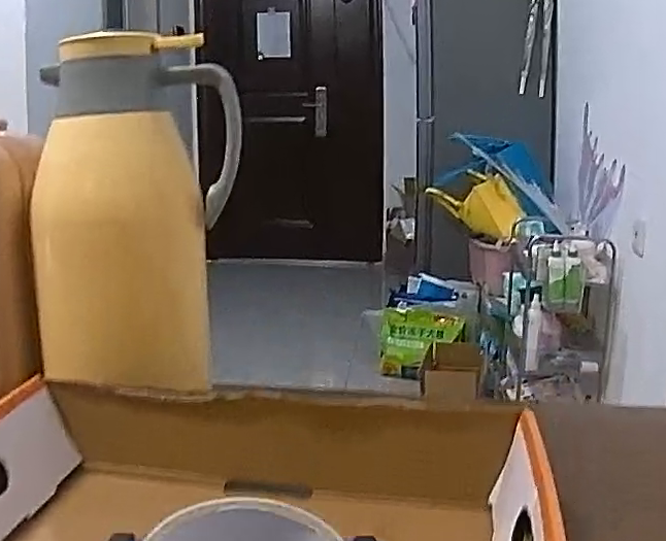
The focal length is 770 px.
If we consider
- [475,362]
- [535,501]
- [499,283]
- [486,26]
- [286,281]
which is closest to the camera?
[535,501]

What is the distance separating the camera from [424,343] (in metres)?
2.798

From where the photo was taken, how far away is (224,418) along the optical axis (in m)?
0.489

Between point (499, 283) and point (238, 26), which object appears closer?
point (499, 283)

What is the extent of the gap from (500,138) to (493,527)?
8.994 ft

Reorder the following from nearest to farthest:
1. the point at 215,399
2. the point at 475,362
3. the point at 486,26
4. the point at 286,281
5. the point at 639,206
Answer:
the point at 215,399 < the point at 639,206 < the point at 475,362 < the point at 486,26 < the point at 286,281

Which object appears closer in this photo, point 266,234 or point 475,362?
point 475,362

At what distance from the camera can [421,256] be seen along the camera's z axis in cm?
331.1

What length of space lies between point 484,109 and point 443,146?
227mm

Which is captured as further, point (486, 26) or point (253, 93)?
point (253, 93)

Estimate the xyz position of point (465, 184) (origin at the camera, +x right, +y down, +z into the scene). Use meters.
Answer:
(0.507, -0.331, 2.904)

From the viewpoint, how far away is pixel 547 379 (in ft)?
7.089

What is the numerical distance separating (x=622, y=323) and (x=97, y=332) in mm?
1717

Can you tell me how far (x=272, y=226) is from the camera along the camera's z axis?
4918 mm

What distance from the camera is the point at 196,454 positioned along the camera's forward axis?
497mm

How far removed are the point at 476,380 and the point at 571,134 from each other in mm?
1042

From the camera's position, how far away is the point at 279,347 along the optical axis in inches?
132.16

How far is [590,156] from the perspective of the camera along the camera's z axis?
240.1 cm

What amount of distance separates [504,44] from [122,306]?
8.919 feet

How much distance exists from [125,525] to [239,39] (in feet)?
15.139

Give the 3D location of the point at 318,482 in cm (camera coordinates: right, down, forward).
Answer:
(-0.9, 13.8, 48.8)

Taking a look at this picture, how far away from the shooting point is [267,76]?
15.598ft

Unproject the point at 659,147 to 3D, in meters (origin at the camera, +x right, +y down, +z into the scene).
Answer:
(0.788, -0.311, 1.725)
